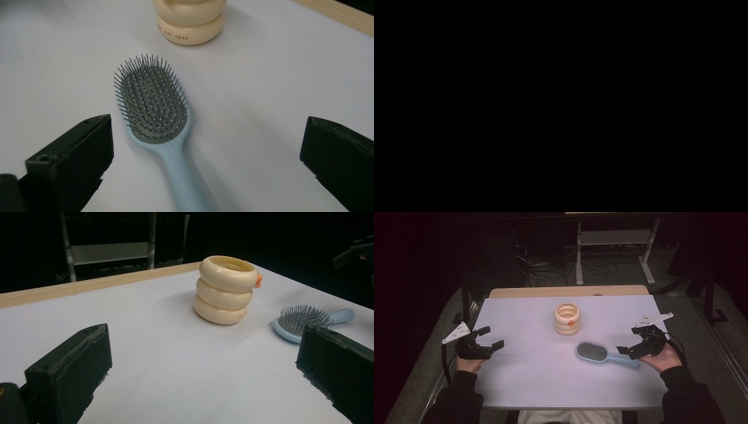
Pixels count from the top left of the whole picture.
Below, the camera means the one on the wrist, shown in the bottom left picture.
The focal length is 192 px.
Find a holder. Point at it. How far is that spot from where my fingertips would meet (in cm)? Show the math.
Where the fingertips would meet: at (203, 330), depth ~ 11.4 cm
Holder: at (227, 289), depth ~ 30.2 cm
Ahead = object depth - fingertip depth = 30.2 - 11.4 = 18.8 cm
Right of the fingertips ~ 5.4 cm
Down from the fingertips ~ -5.3 cm
Straight-line distance = sqrt(ahead**2 + right**2 + down**2) = sqrt(18.8**2 + 5.4**2 + (-5.3)**2) = 20.3 cm
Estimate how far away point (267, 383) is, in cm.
25.2
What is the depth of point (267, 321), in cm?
38.5
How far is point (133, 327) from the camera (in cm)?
30.3
